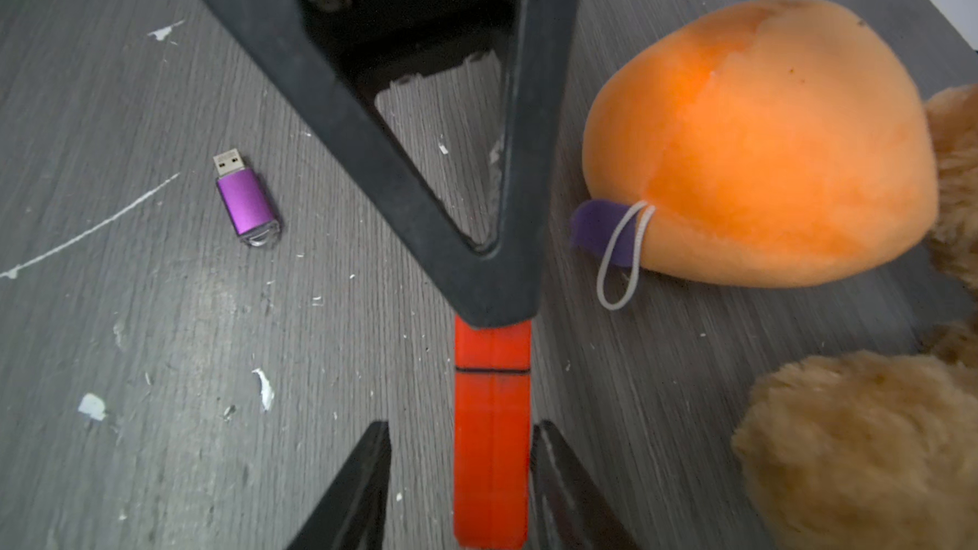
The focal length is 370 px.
- Would the gripper have to move left or right to meet the orange plush toy at (757, 133)? Tell me briefly.
- Right, no doubt.
- What's the depth of the orange plush toy at (757, 133) in this frame? Tell me briefly.
- The depth is 114 mm.
